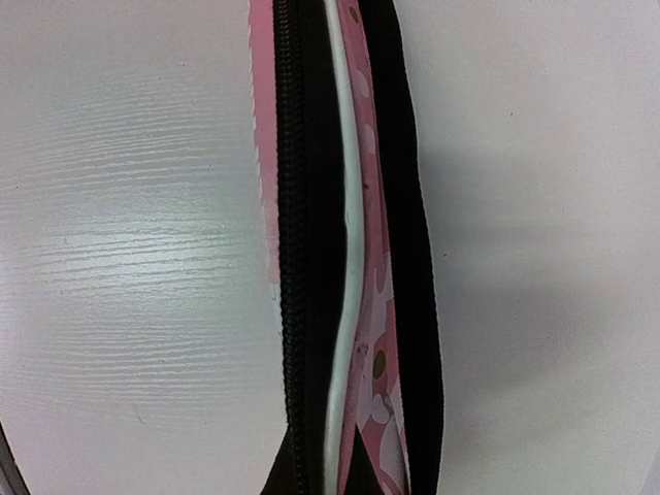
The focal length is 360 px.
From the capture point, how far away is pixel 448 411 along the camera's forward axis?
0.216 meters

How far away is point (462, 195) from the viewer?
207mm

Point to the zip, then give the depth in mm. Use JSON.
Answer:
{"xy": [293, 206], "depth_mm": 62}

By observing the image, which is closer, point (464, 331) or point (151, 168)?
point (151, 168)

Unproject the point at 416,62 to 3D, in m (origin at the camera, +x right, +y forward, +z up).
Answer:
(0.059, 0.199, 0.118)

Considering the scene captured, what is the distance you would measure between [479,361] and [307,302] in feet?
0.656

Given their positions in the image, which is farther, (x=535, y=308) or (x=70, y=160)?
(x=535, y=308)

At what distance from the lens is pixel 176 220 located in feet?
0.628

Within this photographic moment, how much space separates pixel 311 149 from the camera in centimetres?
6.2

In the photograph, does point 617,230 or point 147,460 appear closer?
point 147,460

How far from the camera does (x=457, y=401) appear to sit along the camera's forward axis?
217 mm

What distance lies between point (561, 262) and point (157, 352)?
28.1cm

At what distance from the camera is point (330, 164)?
63 mm

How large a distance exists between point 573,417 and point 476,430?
0.353ft

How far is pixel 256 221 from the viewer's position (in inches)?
7.72

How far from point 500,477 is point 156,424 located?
0.272 metres

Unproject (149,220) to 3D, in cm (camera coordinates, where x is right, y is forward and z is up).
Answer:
(-10.1, 19.0, 1.6)

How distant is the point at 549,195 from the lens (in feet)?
0.701
